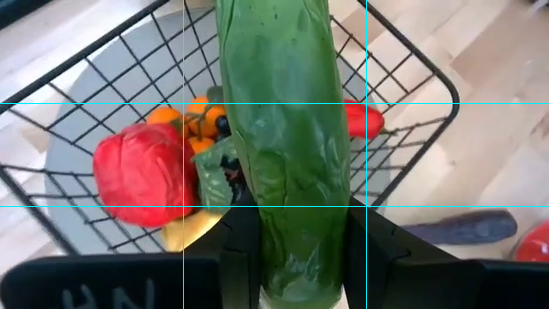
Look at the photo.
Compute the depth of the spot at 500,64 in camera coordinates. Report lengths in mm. Its depth is about 410 millimeters.
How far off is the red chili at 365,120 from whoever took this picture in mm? Close to 287 millimeters.
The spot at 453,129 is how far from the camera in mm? Somewhere near 369 millimeters.
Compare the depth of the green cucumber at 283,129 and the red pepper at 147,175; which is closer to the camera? Looks like the green cucumber.
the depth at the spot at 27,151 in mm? Its depth is about 276 millimeters.
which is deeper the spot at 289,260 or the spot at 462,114 The spot at 462,114 is the more distant one.
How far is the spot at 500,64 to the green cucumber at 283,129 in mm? Close to 490 millimeters.
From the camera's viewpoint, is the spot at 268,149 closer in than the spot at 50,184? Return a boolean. true
